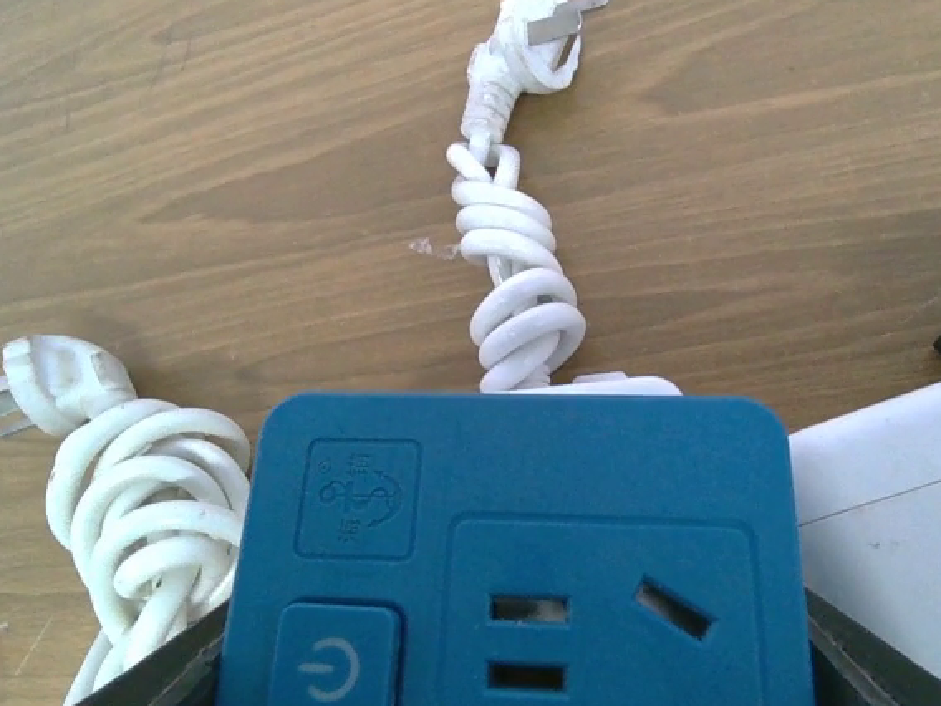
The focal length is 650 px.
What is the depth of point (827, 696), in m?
0.070
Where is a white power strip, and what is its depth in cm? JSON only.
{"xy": [916, 486], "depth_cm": 9.9}
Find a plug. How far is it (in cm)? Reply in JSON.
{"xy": [58, 382], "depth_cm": 20.6}
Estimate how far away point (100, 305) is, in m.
0.245
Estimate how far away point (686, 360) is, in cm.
17.3
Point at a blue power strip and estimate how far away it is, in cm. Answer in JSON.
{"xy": [507, 585], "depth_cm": 6.7}
